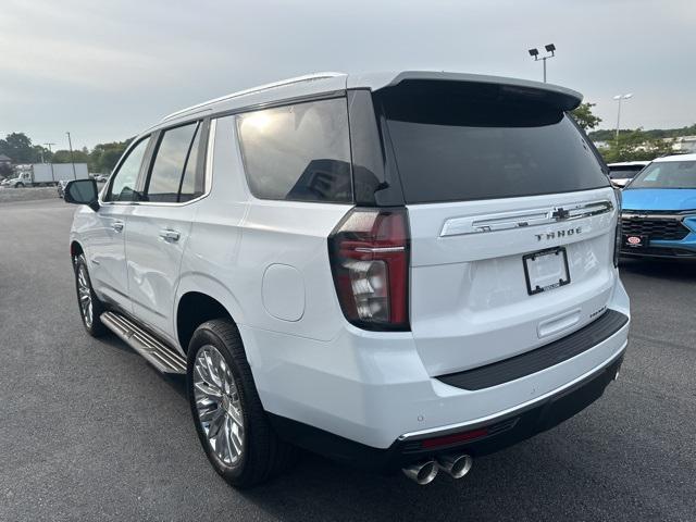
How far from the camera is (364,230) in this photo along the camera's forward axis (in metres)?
1.94

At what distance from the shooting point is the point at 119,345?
504 cm

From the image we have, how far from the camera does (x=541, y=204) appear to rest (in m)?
2.29

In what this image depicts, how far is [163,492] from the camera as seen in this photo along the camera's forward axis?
9.02ft

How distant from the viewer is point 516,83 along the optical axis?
237cm

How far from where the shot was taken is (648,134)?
38.2 metres

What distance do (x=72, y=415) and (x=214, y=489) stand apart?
1443mm

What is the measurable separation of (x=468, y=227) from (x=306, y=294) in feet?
2.16

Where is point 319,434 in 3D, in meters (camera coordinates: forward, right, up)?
(2.16, -0.11, -0.69)

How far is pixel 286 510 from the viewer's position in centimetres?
258

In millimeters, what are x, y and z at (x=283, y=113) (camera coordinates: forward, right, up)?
(2473, -293, 666)

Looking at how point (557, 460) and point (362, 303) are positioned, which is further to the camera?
point (557, 460)

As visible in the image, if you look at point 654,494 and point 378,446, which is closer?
point 378,446

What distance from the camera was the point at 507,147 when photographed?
94.7 inches

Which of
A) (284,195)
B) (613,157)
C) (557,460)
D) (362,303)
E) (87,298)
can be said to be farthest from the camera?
(613,157)

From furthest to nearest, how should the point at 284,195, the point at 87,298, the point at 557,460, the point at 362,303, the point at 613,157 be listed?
the point at 613,157
the point at 87,298
the point at 557,460
the point at 284,195
the point at 362,303

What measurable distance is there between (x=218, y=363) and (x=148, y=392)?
1.53 meters

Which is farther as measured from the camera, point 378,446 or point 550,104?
point 550,104

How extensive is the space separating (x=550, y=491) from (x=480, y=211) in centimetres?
154

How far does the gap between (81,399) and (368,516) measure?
2.40 metres

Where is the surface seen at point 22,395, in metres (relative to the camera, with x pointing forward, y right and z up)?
(3.96, -2.36, -0.97)

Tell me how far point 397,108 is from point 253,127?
0.84 m

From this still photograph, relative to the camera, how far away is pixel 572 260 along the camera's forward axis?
2510 millimetres
